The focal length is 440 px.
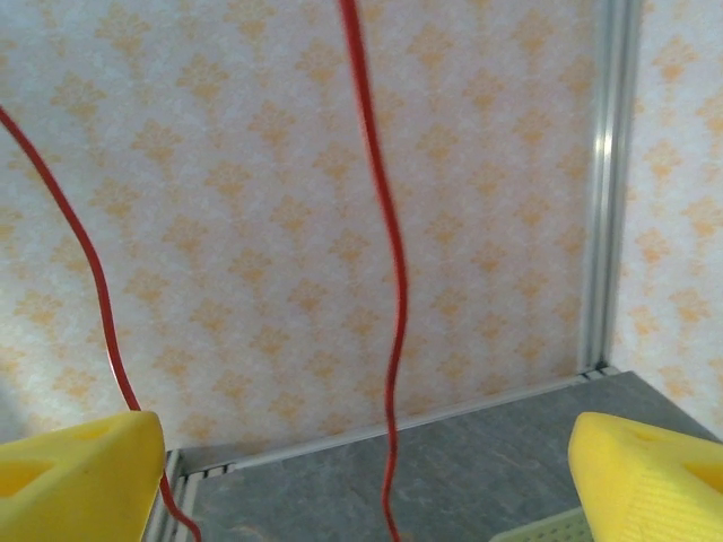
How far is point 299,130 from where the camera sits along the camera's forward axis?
22.26 inches

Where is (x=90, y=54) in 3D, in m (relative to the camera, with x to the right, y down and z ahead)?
(-0.311, -0.241, 0.495)

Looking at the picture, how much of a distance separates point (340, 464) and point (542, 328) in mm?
404

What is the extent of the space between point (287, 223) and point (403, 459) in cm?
36.9

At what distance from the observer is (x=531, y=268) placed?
707 mm

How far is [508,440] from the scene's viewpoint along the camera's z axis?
24.49 inches

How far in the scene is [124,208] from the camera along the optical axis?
55.9 cm

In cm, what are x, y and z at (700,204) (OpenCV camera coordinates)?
(41.2, -7.7, 53.7)

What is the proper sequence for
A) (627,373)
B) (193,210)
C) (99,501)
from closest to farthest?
(99,501) → (193,210) → (627,373)

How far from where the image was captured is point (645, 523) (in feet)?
0.23

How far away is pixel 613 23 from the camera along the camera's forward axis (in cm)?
57.0

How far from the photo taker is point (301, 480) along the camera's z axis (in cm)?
61.2

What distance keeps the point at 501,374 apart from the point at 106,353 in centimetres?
62.9

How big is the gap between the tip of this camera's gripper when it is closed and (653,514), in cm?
5.1

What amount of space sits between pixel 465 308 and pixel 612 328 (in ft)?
0.85

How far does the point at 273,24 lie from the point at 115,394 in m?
0.56

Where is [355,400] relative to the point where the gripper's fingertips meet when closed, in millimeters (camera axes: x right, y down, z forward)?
(-18, 186, 641)

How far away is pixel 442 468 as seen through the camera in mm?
597

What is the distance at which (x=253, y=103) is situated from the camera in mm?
544

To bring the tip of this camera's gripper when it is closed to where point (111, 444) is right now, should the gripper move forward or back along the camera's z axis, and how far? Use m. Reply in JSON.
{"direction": "back", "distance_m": 0.017}

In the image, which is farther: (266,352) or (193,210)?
(266,352)

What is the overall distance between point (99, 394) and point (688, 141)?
0.87 metres

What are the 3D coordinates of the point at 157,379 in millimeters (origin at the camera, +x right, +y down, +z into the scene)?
(-311, 168, 655)

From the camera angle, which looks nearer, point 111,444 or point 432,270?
point 111,444

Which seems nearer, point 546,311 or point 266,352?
point 266,352

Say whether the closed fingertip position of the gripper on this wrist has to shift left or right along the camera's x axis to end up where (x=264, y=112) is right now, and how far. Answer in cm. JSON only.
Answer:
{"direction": "left", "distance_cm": 12.7}

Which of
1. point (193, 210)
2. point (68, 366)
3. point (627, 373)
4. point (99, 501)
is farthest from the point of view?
point (627, 373)
